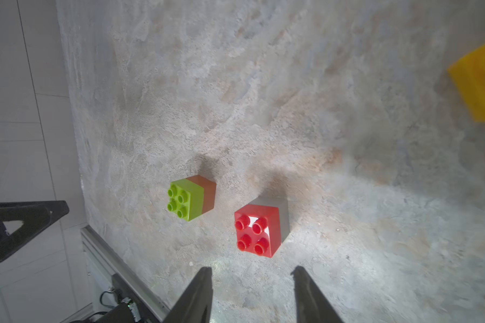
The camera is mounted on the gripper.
Q1. Fingertips: closer than 8 in to the lime green brick at 186,193? True or false?
A1. True.

Q2. Would the red lego brick at 256,219 remain out ahead of the end effector after it moves 3 in forward? True or false?
A2. False.

